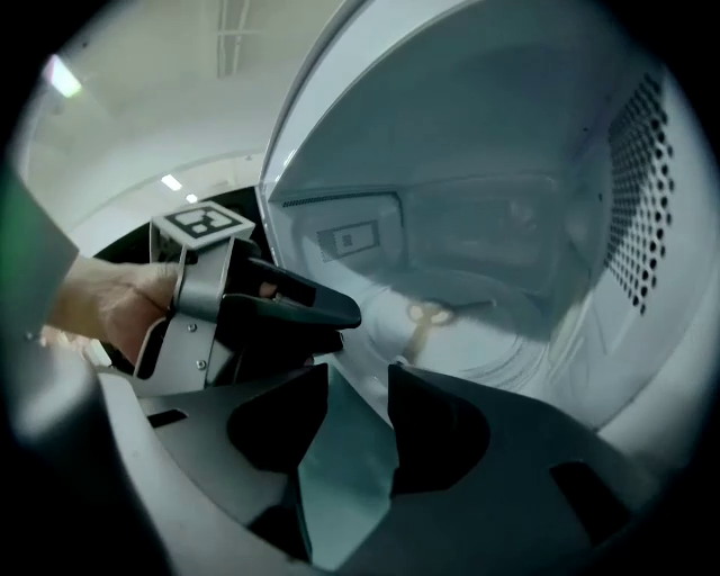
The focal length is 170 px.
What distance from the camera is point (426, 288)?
0.905 ft

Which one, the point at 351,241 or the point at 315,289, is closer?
the point at 315,289

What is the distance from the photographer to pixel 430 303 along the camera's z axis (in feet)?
0.77

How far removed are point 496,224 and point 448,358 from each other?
218 mm

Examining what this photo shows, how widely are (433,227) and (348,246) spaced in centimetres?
17.3

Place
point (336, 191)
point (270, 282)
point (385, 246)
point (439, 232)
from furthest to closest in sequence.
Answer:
point (385, 246)
point (439, 232)
point (336, 191)
point (270, 282)

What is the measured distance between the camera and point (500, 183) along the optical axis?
18.4 centimetres

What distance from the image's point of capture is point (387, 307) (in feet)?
0.82

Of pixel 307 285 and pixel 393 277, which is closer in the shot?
pixel 307 285

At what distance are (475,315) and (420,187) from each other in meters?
0.25

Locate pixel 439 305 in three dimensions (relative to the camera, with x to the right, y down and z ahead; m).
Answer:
(0.112, 0.030, 0.225)

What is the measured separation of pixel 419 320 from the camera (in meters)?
0.21

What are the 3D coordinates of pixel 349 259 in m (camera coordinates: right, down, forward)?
(-0.020, -0.048, 0.328)

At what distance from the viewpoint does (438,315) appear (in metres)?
0.21

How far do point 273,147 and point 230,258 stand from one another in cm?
9.4

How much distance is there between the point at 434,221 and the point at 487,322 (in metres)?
0.21

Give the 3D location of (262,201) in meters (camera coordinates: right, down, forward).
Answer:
(-0.127, -0.108, 0.194)

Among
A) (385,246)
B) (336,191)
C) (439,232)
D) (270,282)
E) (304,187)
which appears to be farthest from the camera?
(385,246)

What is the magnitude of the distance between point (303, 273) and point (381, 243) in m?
0.18

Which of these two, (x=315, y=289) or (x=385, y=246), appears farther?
(x=385, y=246)

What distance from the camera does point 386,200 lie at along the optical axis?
1.037ft

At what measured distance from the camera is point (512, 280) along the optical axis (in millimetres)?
224

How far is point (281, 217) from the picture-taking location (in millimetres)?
212
